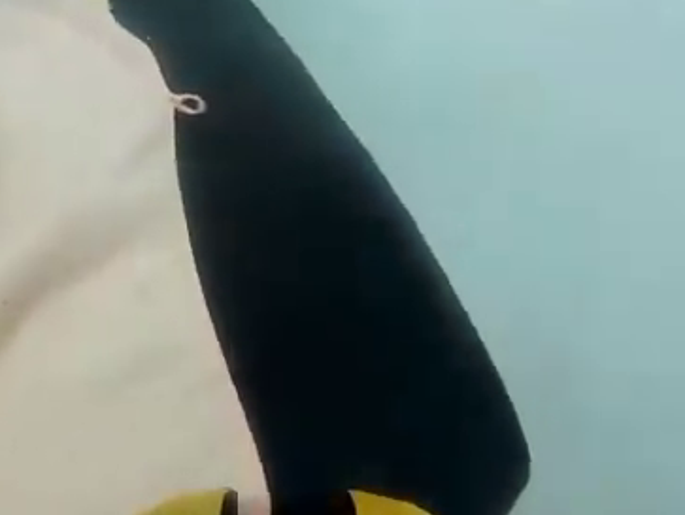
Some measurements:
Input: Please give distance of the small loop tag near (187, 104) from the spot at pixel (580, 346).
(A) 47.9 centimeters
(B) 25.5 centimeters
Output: (A)
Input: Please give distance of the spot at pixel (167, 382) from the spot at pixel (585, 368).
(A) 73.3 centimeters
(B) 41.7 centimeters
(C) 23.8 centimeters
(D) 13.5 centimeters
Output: (B)
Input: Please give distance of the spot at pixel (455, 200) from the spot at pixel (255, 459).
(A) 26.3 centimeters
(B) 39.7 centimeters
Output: (B)
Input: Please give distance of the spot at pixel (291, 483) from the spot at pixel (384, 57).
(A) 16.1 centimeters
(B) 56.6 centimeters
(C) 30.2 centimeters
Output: (B)
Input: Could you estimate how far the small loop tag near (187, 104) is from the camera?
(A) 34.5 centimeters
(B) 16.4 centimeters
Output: (A)
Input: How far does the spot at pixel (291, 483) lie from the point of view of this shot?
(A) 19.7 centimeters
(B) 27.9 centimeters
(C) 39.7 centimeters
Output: (A)
